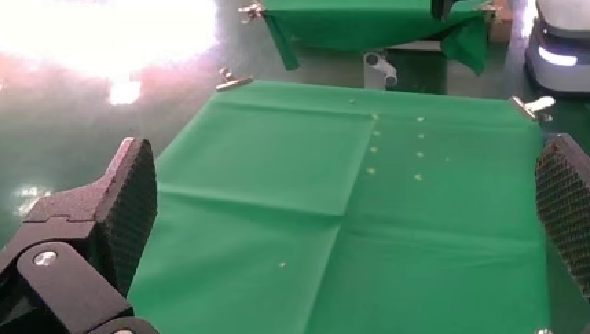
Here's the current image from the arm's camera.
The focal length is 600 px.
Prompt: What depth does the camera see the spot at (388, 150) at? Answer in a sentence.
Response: Relative to the camera, the spot at (388, 150) sits at a depth of 95.8 cm.

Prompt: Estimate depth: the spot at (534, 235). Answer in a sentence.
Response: In this image, the depth of the spot at (534, 235) is roughly 80.2 cm.

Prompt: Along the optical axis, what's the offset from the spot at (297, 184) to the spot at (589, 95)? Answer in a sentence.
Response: How much farther the spot at (589, 95) is than the spot at (297, 184) from the camera: 75.1 cm.

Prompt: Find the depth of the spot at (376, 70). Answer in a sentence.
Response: The camera sees the spot at (376, 70) at a depth of 133.9 cm.

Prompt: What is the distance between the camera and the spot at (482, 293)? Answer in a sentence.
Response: Looking through the camera, the spot at (482, 293) is about 73.1 cm away.

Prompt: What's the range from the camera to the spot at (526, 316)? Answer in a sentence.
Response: The depth of the spot at (526, 316) is 70.2 cm.

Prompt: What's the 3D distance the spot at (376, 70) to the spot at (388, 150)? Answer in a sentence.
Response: distance from the spot at (376, 70) to the spot at (388, 150) is roughly 42.7 cm

